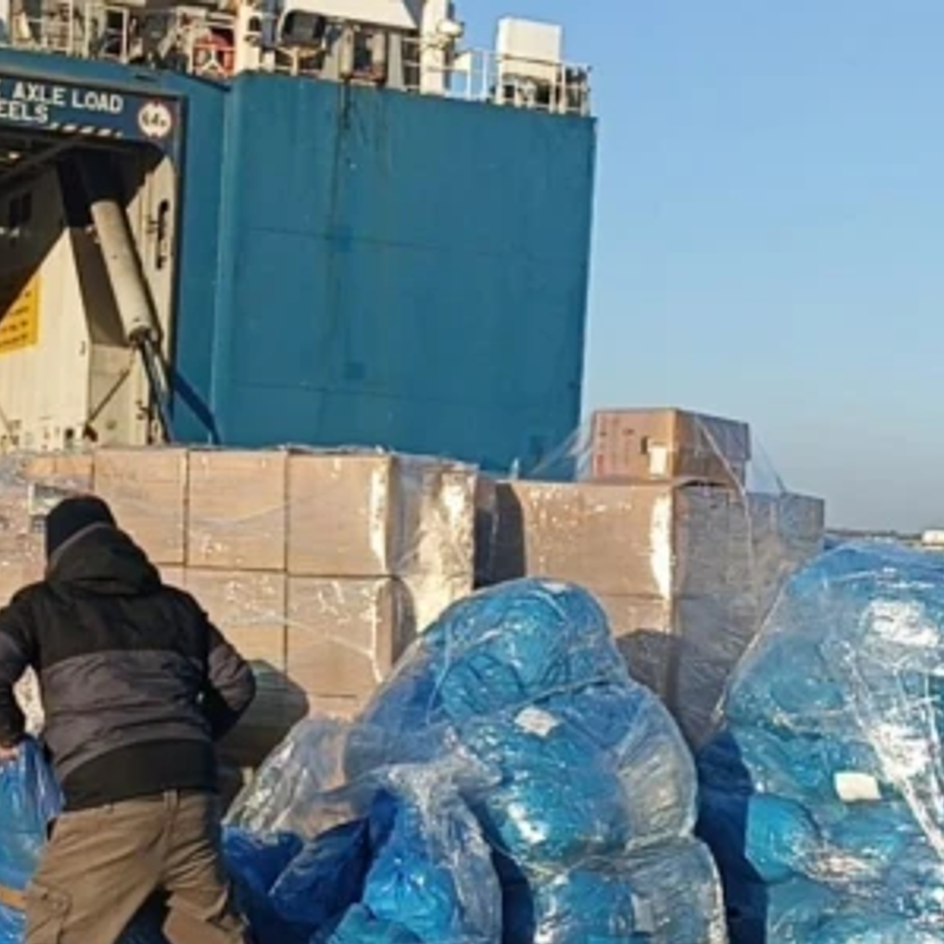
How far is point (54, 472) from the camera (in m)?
9.43
